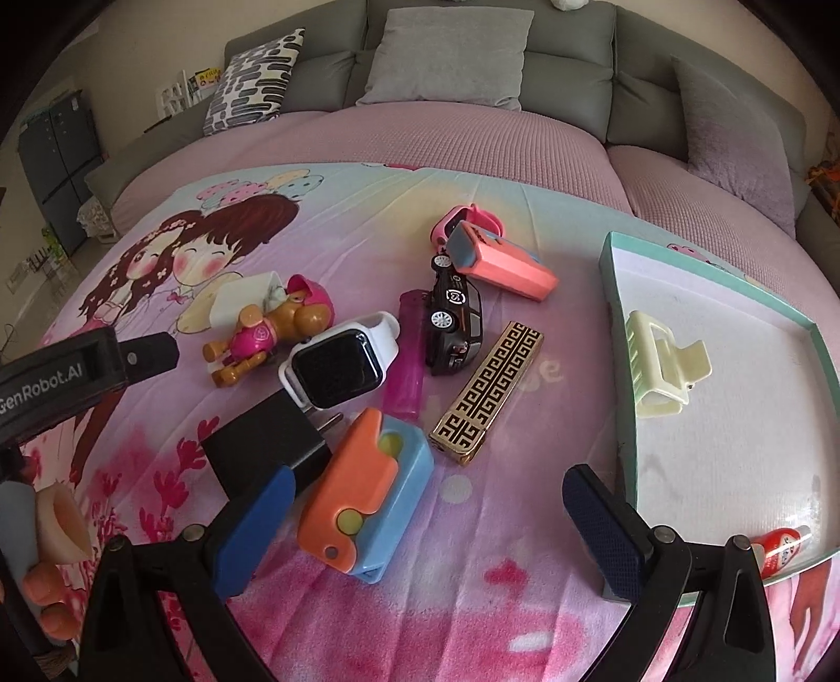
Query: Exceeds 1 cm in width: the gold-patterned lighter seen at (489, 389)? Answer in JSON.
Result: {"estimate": true}
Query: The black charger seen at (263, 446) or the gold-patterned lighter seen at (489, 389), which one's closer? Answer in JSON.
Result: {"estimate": "black charger"}
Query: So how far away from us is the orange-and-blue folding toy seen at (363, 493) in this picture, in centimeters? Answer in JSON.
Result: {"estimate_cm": 12.0}
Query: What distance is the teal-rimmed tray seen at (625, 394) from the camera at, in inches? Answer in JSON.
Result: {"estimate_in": 5.3}
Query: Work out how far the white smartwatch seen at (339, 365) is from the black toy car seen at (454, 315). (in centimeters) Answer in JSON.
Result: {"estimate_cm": 6.0}
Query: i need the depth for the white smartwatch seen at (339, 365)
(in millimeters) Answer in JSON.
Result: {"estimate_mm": 138}
